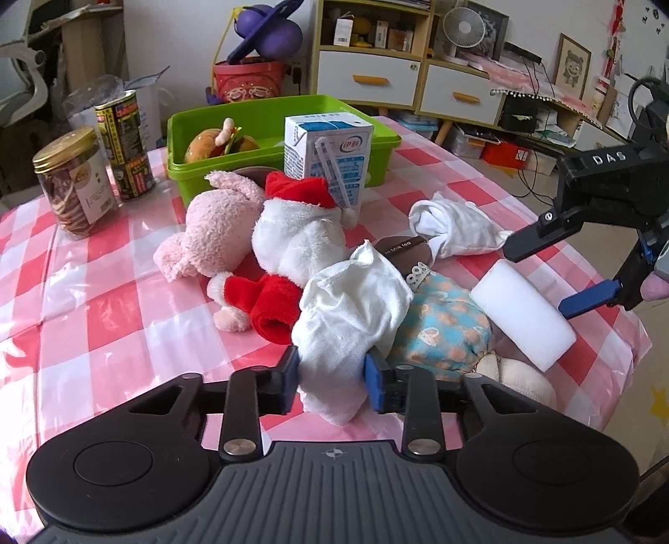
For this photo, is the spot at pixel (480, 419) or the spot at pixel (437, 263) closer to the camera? Looks like the spot at pixel (480, 419).
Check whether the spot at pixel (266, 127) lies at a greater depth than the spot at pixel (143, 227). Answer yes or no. Yes
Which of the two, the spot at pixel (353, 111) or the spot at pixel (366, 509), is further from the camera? The spot at pixel (353, 111), it's more distant.
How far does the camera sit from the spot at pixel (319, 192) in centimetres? The camera is 19.3 centimetres from the spot at pixel (319, 192).
